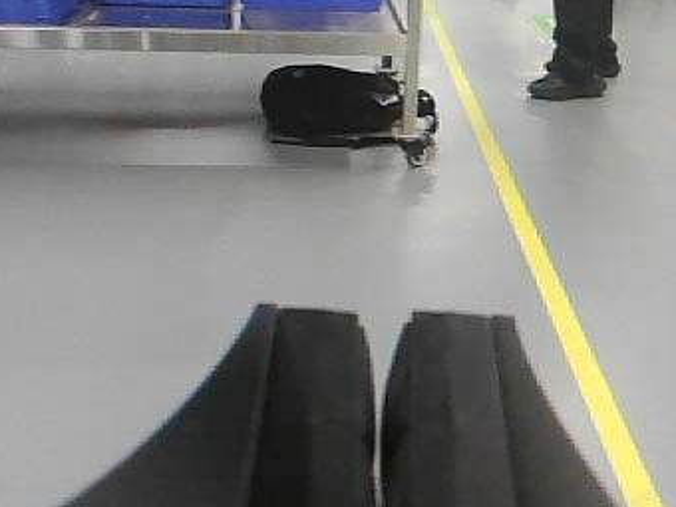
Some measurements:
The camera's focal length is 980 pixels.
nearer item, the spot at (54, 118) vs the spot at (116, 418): spot at (116, 418)
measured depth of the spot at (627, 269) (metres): 2.21
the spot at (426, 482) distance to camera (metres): 0.09
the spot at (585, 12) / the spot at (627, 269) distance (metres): 1.45
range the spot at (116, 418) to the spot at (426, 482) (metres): 1.63
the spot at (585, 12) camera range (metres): 3.35
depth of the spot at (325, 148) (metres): 2.86
